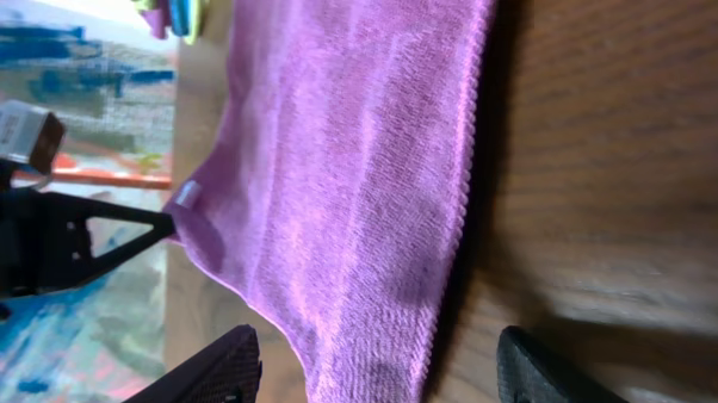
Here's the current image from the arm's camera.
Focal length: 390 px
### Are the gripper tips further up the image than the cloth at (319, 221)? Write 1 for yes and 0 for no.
0

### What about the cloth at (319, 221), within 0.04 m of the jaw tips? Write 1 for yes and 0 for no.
0

